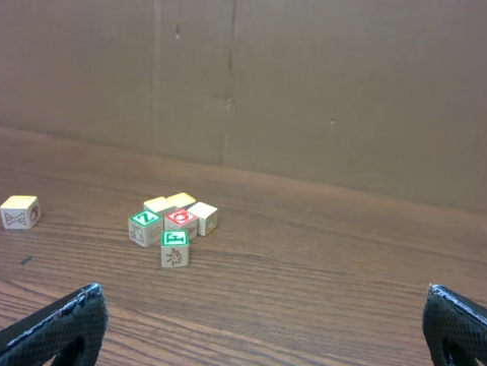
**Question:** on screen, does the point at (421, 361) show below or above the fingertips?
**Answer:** below

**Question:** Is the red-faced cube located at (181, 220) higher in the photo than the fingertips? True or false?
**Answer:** true

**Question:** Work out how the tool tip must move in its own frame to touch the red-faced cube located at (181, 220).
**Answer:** 4.1 inches to the left; 5.6 inches down; 11.0 inches forward

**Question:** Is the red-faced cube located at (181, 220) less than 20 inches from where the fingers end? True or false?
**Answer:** true

